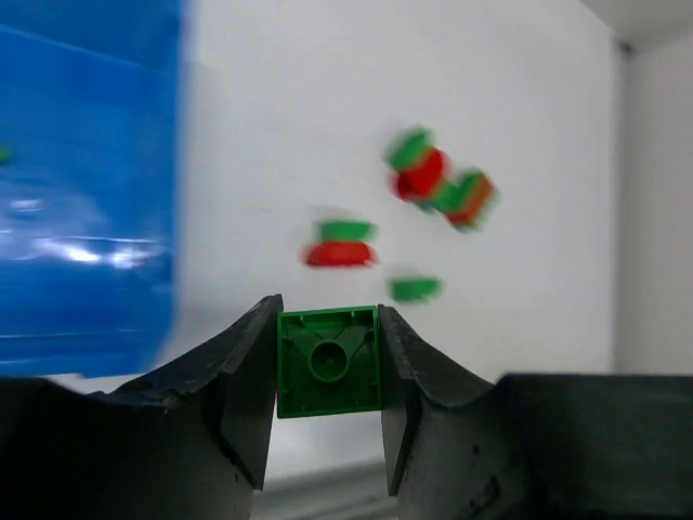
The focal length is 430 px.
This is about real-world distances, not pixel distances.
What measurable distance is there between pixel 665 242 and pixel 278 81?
71.0 cm

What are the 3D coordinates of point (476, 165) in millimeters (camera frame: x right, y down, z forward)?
(168, -127, 547)

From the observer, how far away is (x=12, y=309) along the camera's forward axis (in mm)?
275

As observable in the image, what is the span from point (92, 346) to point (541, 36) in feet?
2.341

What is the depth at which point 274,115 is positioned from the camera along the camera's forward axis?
38.9 cm

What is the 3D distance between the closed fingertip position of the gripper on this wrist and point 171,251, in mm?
123

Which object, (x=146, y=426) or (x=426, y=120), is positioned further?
(x=426, y=120)

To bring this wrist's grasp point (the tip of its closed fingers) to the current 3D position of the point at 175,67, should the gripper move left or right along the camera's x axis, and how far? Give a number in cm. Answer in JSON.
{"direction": "left", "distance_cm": 8.9}

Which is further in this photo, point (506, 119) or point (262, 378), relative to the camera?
point (506, 119)

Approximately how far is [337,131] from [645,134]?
0.663 m

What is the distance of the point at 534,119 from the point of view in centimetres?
62.3

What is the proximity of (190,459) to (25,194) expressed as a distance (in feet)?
0.981

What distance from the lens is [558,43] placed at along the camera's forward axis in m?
0.666

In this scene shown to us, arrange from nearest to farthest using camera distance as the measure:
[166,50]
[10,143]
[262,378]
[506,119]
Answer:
[262,378] < [166,50] < [10,143] < [506,119]

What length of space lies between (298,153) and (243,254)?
4.36 inches

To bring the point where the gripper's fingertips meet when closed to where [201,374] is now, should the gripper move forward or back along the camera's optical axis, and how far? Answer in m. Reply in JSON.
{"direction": "back", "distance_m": 0.067}

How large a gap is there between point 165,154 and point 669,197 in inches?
32.58

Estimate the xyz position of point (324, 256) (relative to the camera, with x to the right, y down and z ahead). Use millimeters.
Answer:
(-20, -7, 380)

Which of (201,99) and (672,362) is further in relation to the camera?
(672,362)

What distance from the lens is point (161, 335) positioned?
234 mm

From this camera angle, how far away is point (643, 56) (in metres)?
0.789

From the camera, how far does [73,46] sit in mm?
295

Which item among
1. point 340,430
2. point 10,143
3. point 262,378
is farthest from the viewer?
point 340,430

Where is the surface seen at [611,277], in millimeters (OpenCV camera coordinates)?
(468, 25, 744)

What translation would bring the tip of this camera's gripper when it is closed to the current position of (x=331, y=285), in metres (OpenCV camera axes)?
(-0.008, 0.005, 0.270)

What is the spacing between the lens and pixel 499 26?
1.909ft

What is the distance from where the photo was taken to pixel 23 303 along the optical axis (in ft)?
0.914
